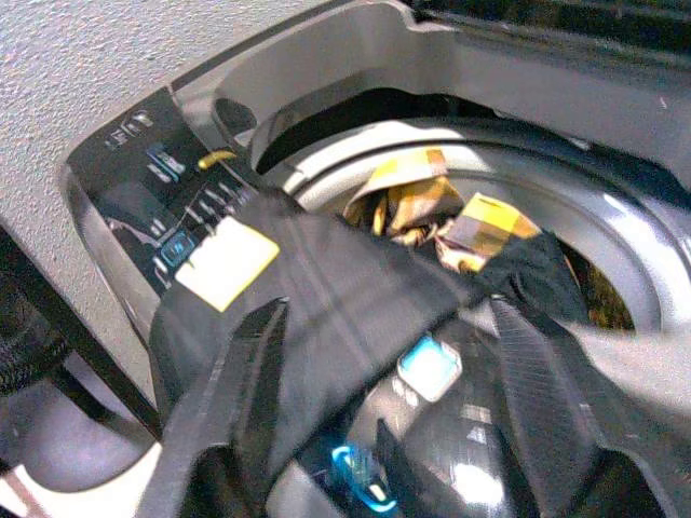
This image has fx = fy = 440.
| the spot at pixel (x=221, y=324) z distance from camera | 20.0 centimeters. |
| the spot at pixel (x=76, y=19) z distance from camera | 44.3 centimeters. |
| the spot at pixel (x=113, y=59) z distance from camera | 47.7 centimeters. |
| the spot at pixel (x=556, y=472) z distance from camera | 7.6 centimeters. |
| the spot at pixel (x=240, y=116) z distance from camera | 39.0 centimeters. |
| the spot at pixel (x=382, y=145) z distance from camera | 49.6 centimeters. |
